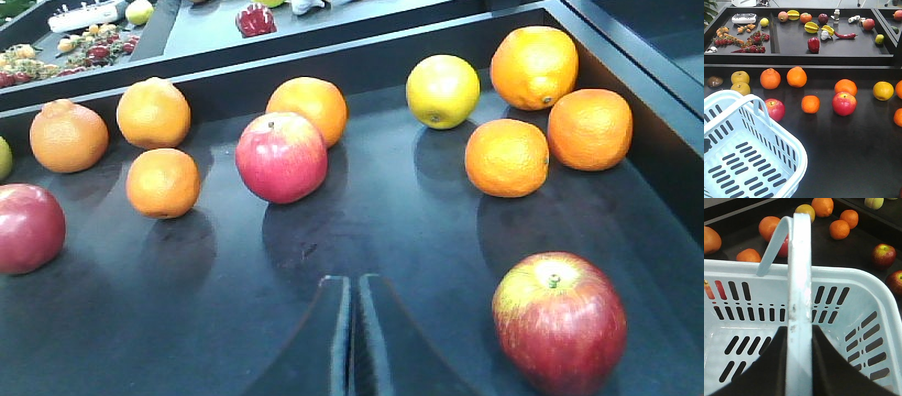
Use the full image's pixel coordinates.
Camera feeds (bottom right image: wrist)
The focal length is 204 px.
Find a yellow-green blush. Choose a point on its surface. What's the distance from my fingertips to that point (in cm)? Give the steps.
Where the fingertips would meet: at (798, 339), depth: about 12.0 cm
Yellow-green blush: at (883, 255), depth: about 62.8 cm
Forward = object depth - fingertip depth = 62.8 - 12.0 = 50.8 cm
Right of the fingertips: about 26.2 cm
Down from the fingertips: about -13.0 cm
Total distance = sqrt(forward^2 + right^2 + down^2) = sqrt(50.8^2 + 26.2^2 + (-13.0)^2) = 58.6 cm
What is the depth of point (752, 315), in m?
0.34
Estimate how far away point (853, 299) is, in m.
0.28
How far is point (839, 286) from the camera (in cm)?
26.2
